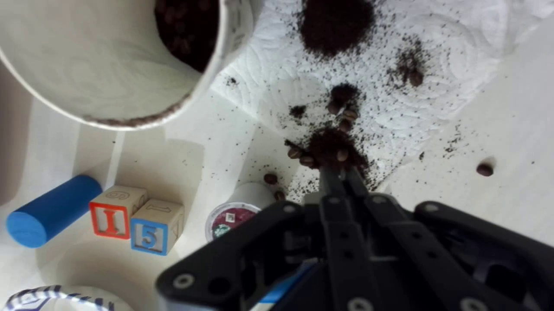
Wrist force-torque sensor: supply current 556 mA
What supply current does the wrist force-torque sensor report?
The reported supply current is 556 mA.
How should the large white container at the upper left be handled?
It should be kept steady and lifted gently so that the dark contents inside do not spill.
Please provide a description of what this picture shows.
A black robotic gripper reaches towards dark brown grounds and beans scattered over a white paper towel, with a white container, two letter blocks and a blue cylinder nearby.
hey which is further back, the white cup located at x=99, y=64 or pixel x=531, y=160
pixel x=531, y=160
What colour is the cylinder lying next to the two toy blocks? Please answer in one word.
Blue
